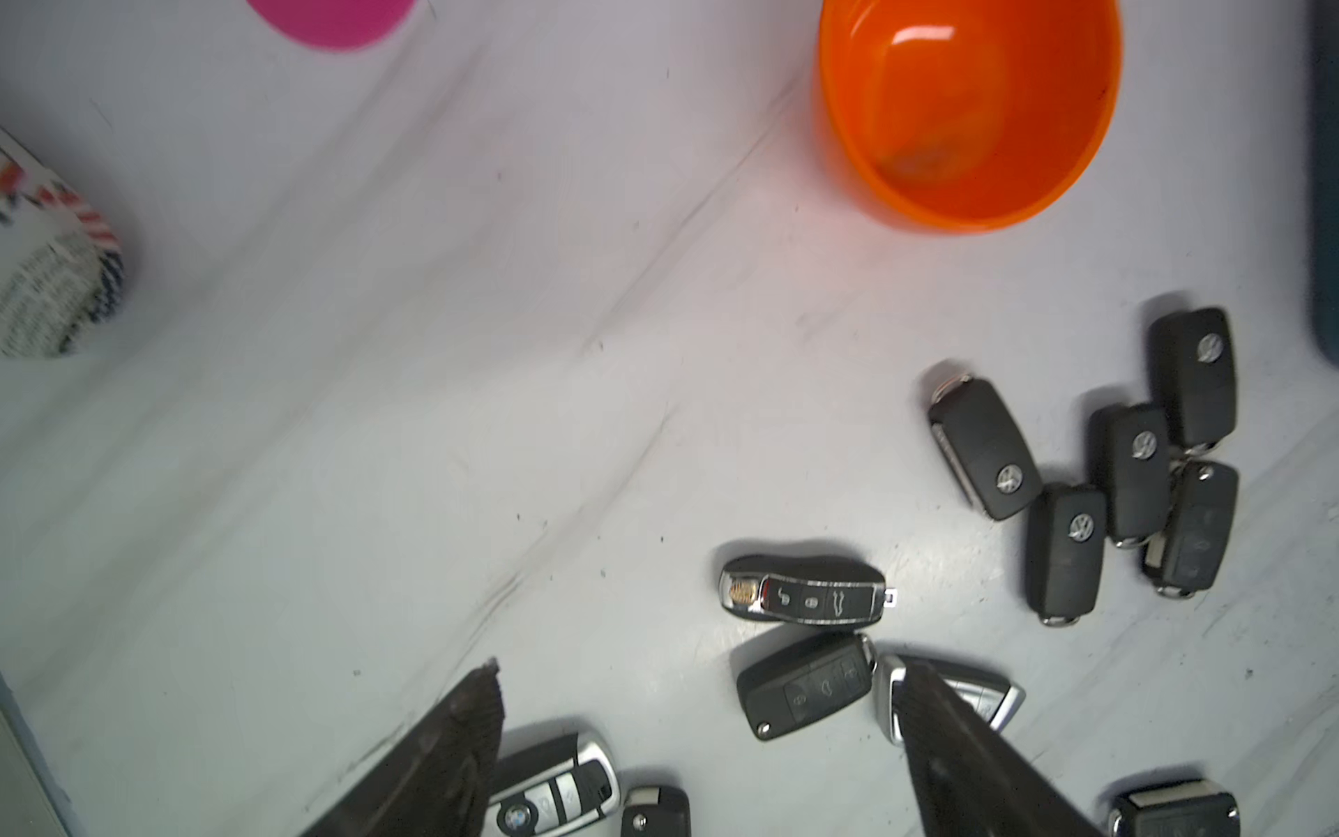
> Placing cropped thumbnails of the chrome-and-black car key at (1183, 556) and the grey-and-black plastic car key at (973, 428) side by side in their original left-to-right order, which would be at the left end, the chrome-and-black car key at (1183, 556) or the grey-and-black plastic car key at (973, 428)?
the grey-and-black plastic car key
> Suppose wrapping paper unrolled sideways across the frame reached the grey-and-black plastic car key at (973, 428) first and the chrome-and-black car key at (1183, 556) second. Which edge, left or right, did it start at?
left
